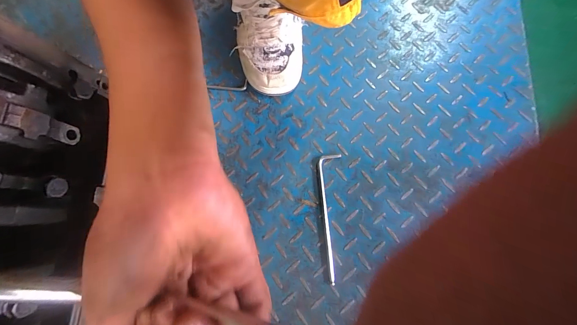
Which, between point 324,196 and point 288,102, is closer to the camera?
point 324,196

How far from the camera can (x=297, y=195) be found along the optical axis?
385 millimetres

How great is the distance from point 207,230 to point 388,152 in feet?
1.06

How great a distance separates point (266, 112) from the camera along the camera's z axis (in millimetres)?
420

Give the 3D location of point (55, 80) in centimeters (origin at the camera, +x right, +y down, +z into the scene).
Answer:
(-20.6, -7.3, 22.4)

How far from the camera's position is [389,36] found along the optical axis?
0.45 metres

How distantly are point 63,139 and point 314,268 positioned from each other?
315 millimetres

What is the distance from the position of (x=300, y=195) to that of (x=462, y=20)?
439 millimetres

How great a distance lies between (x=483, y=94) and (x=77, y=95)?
538 millimetres

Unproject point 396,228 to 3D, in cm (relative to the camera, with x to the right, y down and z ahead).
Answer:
(15.2, 9.3, 35.7)

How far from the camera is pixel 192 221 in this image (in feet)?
0.44

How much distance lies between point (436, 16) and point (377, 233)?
39.9cm

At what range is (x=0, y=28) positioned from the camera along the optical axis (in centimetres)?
19.1

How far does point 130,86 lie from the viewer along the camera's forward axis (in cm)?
16.4

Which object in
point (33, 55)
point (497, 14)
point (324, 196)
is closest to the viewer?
point (33, 55)

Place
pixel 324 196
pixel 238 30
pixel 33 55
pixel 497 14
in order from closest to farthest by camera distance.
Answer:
pixel 33 55 → pixel 324 196 → pixel 238 30 → pixel 497 14

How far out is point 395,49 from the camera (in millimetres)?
440

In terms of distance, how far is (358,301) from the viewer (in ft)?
1.10

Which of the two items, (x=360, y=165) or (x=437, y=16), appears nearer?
(x=360, y=165)

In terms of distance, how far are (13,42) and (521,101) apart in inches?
23.81

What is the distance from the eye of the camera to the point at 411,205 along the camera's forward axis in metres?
0.36

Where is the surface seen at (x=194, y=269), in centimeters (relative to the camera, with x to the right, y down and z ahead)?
(-5.7, 6.5, 15.6)

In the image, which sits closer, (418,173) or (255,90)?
(418,173)
